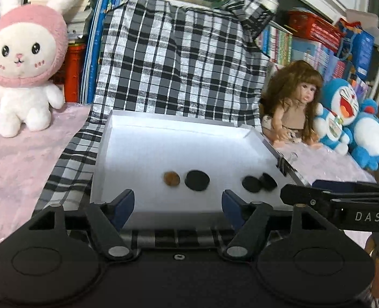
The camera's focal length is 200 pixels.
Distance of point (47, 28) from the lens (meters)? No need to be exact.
0.21 m

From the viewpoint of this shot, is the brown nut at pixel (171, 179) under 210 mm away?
no

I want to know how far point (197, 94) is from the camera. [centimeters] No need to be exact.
44 cm

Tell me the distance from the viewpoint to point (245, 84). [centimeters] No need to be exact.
47 cm

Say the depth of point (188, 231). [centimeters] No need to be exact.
22 cm

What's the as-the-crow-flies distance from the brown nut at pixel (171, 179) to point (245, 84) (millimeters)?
330 mm

